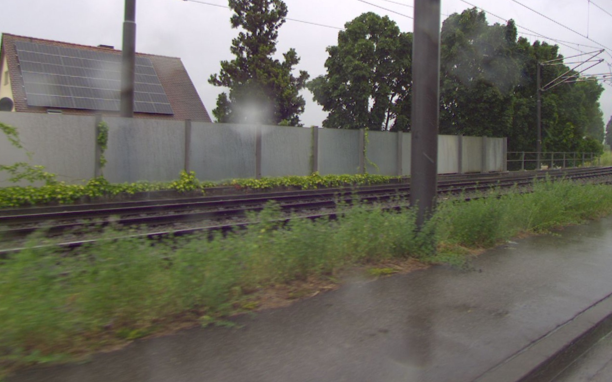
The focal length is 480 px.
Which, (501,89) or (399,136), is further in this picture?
(501,89)

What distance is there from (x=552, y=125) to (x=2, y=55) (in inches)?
1406

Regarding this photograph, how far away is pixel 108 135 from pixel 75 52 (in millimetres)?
19188

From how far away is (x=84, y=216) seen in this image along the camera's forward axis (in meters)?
9.21

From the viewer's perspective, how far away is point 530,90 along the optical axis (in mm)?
34054

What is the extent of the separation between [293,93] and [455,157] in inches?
337

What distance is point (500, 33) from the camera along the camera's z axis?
85.3 feet

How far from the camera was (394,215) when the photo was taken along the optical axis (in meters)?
5.77

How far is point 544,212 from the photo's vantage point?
8305mm

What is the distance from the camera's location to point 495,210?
23.0 ft

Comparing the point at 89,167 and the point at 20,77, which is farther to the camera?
the point at 20,77

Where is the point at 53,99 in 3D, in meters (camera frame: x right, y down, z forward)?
(-13.12, -4.52, 23.77)

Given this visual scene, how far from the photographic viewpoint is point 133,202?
10.9 metres

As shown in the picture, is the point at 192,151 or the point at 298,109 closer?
the point at 192,151

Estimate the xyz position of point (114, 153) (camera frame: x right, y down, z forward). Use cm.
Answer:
(-476, -89, 1156)

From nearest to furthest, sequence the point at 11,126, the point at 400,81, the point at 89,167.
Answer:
the point at 11,126 → the point at 89,167 → the point at 400,81

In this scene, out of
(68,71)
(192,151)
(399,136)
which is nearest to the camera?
(192,151)

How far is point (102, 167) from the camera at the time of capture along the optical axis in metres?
11.4

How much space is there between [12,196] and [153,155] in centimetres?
348

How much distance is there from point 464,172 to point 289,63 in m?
11.0

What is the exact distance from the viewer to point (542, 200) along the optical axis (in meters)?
8.45

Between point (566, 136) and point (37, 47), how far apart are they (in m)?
41.3

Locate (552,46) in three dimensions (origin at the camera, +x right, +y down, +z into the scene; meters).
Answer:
(17.43, -9.91, 34.65)
